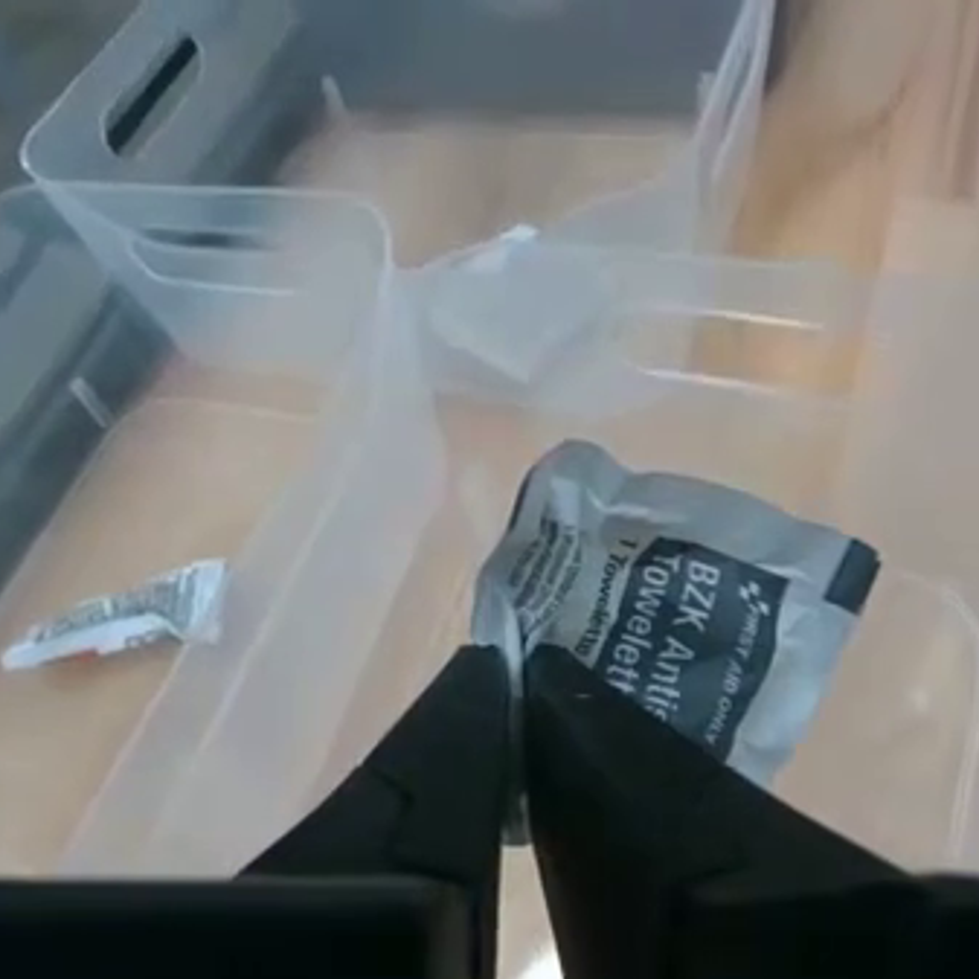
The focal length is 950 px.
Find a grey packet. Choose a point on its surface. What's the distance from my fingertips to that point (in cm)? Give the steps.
Where the fingertips would meet: pixel (517, 696), depth ≈ 11.0 cm
Grey packet: pixel (652, 570), depth ≈ 10.8 cm
Ahead = object depth - fingertip depth = 10.8 - 11.0 = -0.2 cm
Right of the fingertips ≈ 1.5 cm
Down from the fingertips ≈ -1.5 cm
Total distance = √(ahead² + right² + down²) = √((-0.2)² + 1.5² + (-1.5)²) = 2.1 cm
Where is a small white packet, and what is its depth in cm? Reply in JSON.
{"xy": [164, 611], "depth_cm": 26.9}
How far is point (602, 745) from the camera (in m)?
0.079
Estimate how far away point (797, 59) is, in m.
0.333
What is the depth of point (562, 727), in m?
0.086
